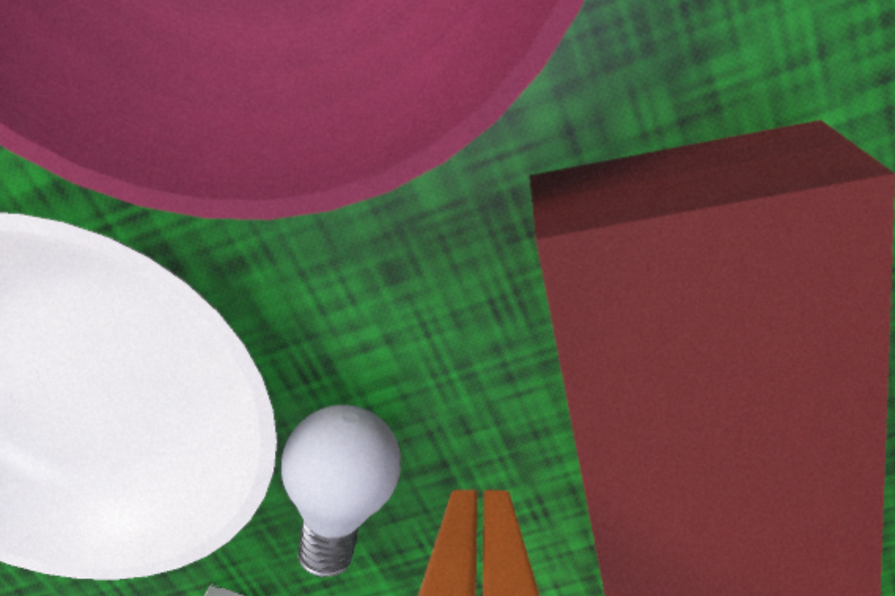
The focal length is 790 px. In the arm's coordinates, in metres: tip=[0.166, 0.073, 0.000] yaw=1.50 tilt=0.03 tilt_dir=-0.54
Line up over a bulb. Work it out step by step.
Bulb: at (338, 481)
Going straight down, the gripper lands at: (484, 373)
Error right in the image ≈ -0.027 m
Error up in the image ≈ -0.010 m
Image right, in the arm's axes = (cos(yaw), sin(yaw)) = (cos(1.50), sin(1.50)) = (0.071, 0.997)
Image up, in the arm's axes = (-sin(yaw), cos(yaw)) = (-0.997, 0.071)
Move = error right × image right + error up × image up = -0.027 × (0.071, 0.997) + (-0.010) × (-0.997, 0.071) = (0.008, -0.028) m
New position = tip + move = (0.166, 0.073) + (0.008, -0.028) = (0.174, 0.045) m
Distance to move = √(0.008² + (-0.028)²) = 0.029 m
Lined up to begin with (within 0.02 m)? 0.029 ≥ 0.02, so no
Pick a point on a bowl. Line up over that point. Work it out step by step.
Bowl: at (118, 411)
Going straight down, the gripper lands at: (484, 373)
Error right in the image ≈ -0.076 m
Error up in the image ≈ -0.008 m
Image right, in the arm's axes = (cos(yaw), sin(yaw)) = (cos(1.50), sin(1.50)) = (0.071, 0.997)
Image up, in the arm's axes = (-sin(yaw), cos(yaw)) = (-0.997, 0.071)
Move = error right × image right + error up × image up = -0.076 × (0.071, 0.997) + (-0.008) × (-0.997, 0.071) = (0.003, -0.076) m
New position = tip + move = (0.166, 0.073) + (0.003, -0.076) = (0.169, -0.003) m
Distance to move = √(0.003² + (-0.076)²) = 0.076 m
Lined up to begin with (within 0.02 m)? 0.076 ≥ 0.02, so no
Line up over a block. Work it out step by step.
Block: at (729, 397)
Going straight down, the gripper lands at: (484, 373)
Error right in the image ≈ 0.041 m
Error up in the image ≈ 0.016 m (as if seen from straight overhead; perspective puts the point's pixel below the landing spot)
Image right, in the arm's axes = (cos(yaw), sin(yaw)) = (cos(1.50), sin(1.50)) = (0.071, 0.997)
Image up, in the arm's axes = (-sin(yaw), cos(yaw)) = (-0.997, 0.071)
Move = error right × image right + error up × image up = 0.041 × (0.071, 0.997) + 0.016 × (-0.997, 0.071) = (-0.013, 0.042) m
New position = tip + move = (0.166, 0.073) + (-0.013, 0.042) = (0.153, 0.115) m
Distance to move = √((-0.013)² + 0.042²) = 0.044 m
Lined up to begin with (within 0.02 m)? 0.044 ≥ 0.02, so no
